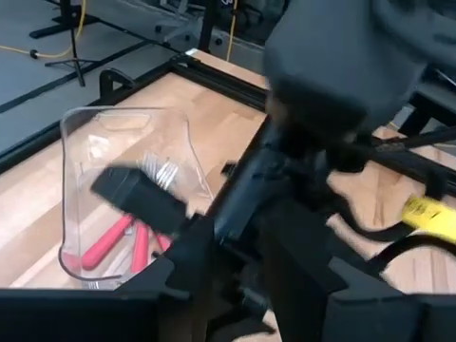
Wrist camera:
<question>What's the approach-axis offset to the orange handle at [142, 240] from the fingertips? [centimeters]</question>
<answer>The orange handle at [142, 240] is 24.5 cm ahead.</answer>
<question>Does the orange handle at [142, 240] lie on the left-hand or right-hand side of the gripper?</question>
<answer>Left for the orange handle at [142, 240].</answer>
